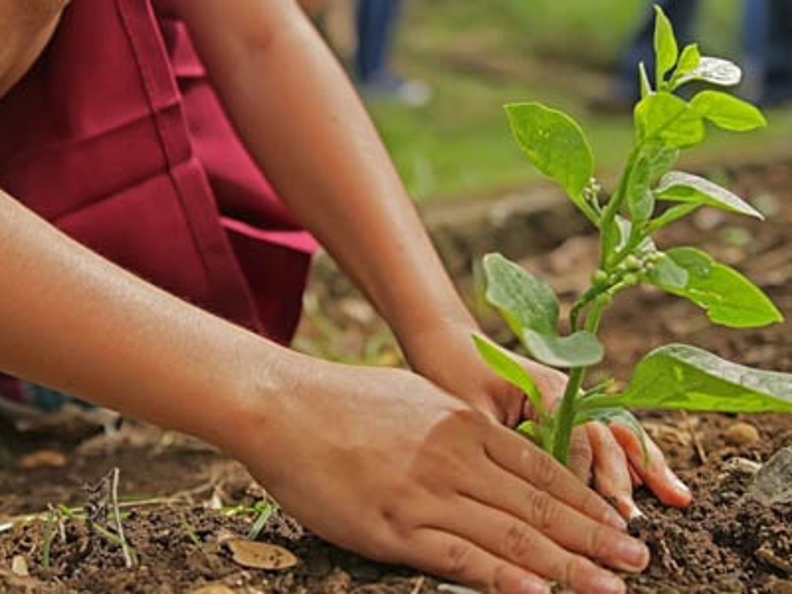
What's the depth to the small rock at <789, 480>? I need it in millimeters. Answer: 1224 mm
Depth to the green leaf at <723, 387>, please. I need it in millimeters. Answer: 1131 mm
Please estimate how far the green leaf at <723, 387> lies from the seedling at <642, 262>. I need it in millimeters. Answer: 70 mm
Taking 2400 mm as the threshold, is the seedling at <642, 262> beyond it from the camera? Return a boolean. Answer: False
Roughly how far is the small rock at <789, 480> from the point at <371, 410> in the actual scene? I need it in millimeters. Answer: 227 mm
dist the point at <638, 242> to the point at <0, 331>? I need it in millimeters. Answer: 309 mm
